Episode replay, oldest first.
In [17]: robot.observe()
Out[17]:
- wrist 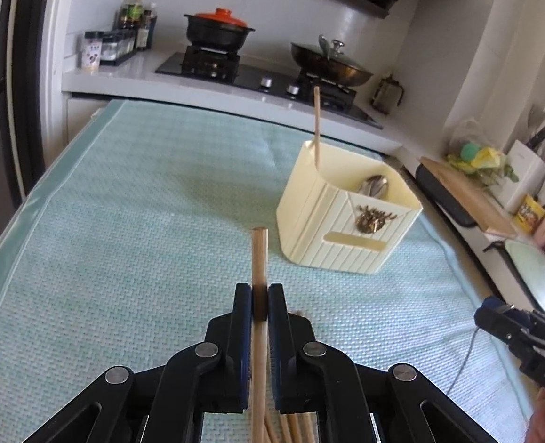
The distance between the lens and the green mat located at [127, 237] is 33 cm.
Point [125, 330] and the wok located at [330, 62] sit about 91 cm from each other.
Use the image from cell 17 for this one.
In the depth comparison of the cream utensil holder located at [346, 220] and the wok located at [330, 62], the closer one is the cream utensil holder.
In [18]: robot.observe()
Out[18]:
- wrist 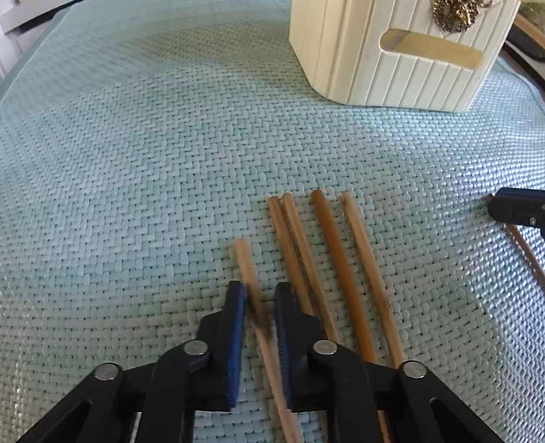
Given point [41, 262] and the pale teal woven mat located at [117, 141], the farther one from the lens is the pale teal woven mat located at [117, 141].
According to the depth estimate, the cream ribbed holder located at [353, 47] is 15 cm from the camera.
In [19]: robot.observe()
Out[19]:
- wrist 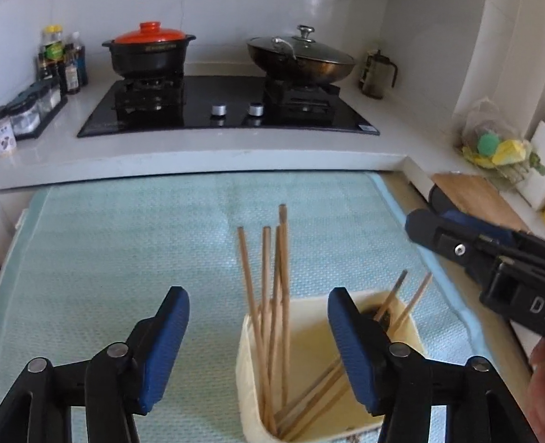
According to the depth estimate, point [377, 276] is 45 cm from the camera.
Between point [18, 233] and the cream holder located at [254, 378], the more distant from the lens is point [18, 233].
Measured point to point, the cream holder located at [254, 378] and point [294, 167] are 47 cm apart.
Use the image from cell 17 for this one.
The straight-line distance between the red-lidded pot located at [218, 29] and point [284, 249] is 75 cm.
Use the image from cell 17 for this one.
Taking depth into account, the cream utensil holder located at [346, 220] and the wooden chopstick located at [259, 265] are 22 cm apart.
